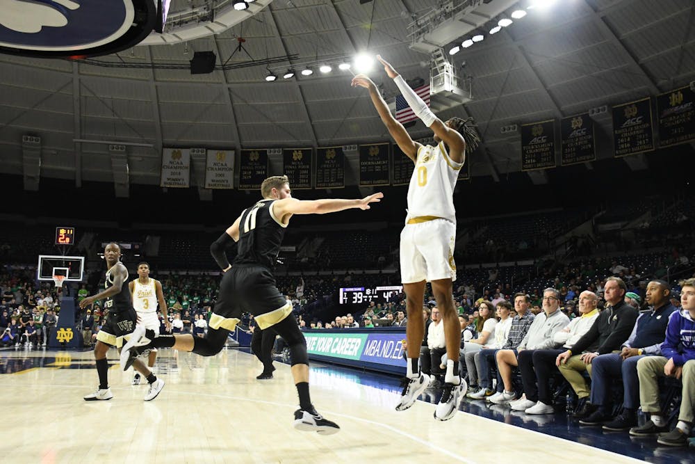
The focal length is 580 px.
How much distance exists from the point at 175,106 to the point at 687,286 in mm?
25526

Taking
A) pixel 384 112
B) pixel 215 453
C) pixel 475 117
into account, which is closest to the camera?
pixel 215 453

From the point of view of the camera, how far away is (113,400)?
7148mm

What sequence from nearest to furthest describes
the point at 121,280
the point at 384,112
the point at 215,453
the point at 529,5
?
the point at 215,453 < the point at 384,112 < the point at 121,280 < the point at 529,5

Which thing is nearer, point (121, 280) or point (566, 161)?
point (121, 280)

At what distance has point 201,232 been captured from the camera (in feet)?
116

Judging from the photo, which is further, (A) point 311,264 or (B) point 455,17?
(A) point 311,264

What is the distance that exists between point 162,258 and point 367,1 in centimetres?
2056

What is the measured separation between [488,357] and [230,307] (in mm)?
4515

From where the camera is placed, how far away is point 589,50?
69.0ft

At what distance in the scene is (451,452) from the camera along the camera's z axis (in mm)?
4273

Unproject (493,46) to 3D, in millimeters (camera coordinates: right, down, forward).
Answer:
(5497, -7006, 21766)

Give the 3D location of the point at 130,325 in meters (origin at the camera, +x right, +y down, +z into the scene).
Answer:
(-2.86, 1.23, 7.59)

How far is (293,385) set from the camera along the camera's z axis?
916 centimetres

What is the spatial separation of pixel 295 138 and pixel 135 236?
41.3ft

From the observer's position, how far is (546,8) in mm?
19203

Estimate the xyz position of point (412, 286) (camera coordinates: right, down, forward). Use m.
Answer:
(0.57, 0.48, 5.10)

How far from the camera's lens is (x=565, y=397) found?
7.45m

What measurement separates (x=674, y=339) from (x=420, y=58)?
19.7 metres

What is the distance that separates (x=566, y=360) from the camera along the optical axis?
20.9ft

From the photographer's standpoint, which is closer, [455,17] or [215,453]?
[215,453]

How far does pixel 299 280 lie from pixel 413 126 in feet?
35.1

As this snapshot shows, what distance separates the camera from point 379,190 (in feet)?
98.5
